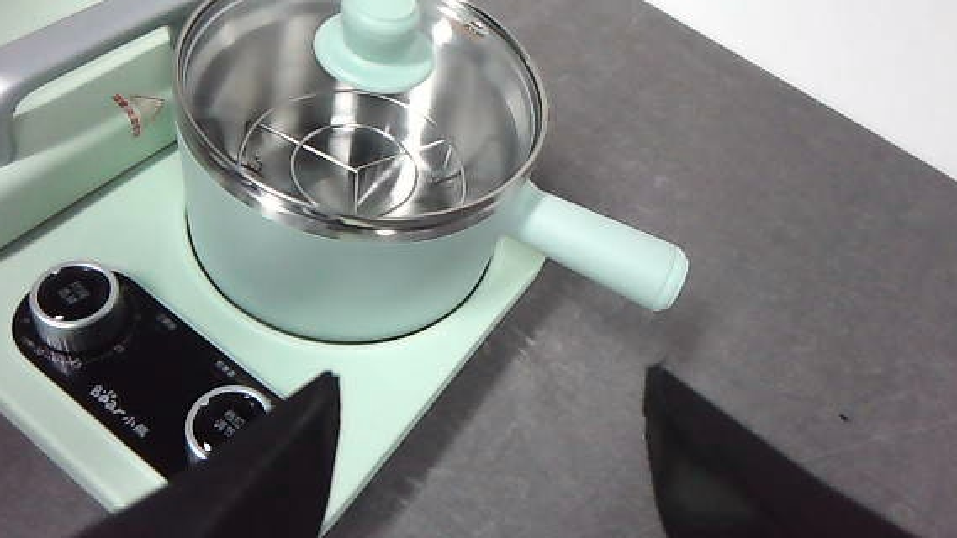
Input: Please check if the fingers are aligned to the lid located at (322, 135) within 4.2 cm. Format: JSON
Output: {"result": false}
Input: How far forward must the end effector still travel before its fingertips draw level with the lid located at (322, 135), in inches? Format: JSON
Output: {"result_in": 10.2}
